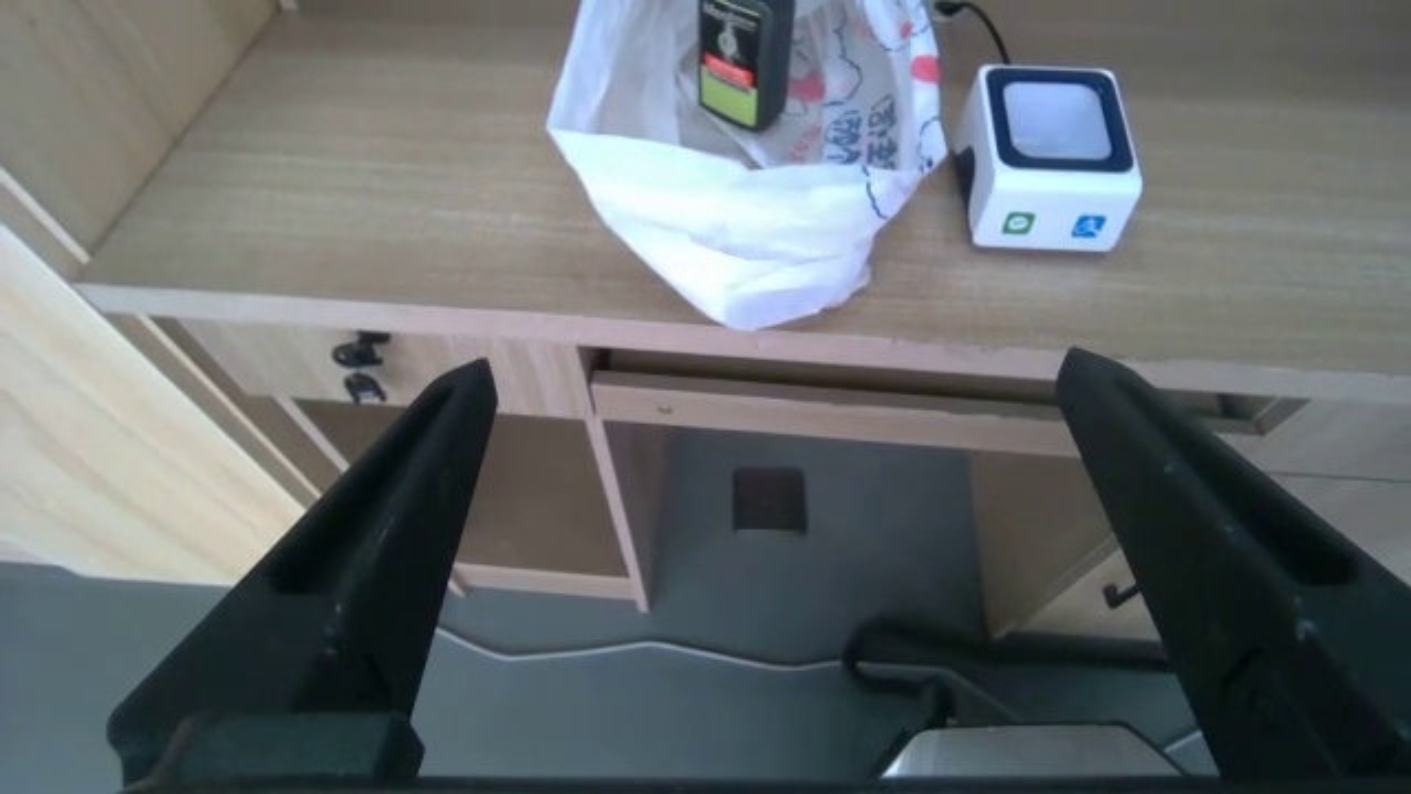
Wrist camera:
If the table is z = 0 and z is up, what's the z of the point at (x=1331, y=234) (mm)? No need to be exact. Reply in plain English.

Relative to the table, the height of the point at (x=1331, y=234) is 0 mm.

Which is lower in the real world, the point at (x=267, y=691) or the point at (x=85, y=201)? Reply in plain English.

The one that's lower is the point at (x=85, y=201).

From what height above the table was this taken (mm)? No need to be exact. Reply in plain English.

The lens's height over the table is 350 mm.

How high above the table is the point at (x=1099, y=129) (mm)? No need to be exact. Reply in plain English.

Relative to the table, the height of the point at (x=1099, y=129) is 63 mm.

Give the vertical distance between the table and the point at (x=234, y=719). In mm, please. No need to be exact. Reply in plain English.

Measured up from the table, the point at (x=234, y=719) is at 279 mm.

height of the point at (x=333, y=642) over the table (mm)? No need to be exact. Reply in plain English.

The point at (x=333, y=642) is 272 mm above the table.

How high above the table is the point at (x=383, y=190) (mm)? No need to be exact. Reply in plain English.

The point at (x=383, y=190) is 0 mm above the table.

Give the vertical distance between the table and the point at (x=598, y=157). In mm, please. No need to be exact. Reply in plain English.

Measured up from the table, the point at (x=598, y=157) is at 85 mm.

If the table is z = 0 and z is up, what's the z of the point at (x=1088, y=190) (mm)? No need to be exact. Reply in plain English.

Relative to the table, the height of the point at (x=1088, y=190) is 53 mm.

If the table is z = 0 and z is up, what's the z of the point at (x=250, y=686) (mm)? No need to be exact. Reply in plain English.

The point at (x=250, y=686) is 276 mm above the table.

